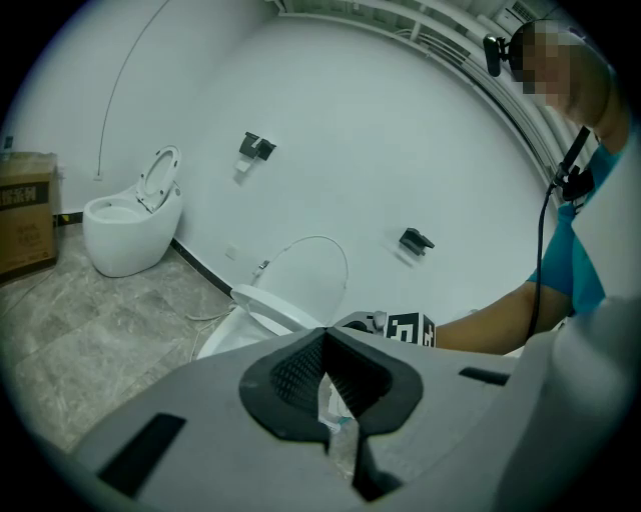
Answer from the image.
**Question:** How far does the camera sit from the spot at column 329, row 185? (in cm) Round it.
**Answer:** 84 cm

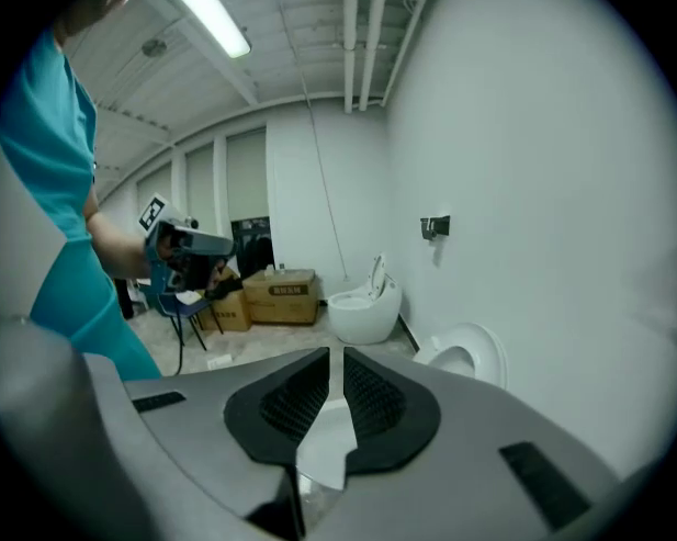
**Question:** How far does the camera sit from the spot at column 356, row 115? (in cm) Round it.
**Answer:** 166 cm

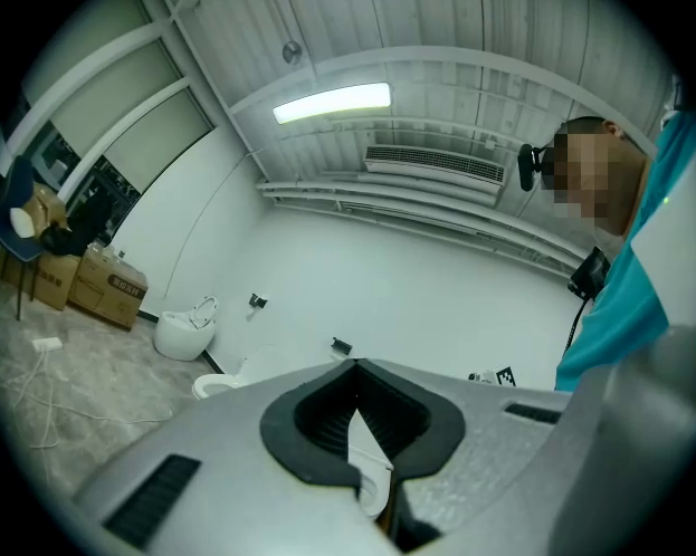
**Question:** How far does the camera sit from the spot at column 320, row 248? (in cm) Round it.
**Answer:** 208 cm

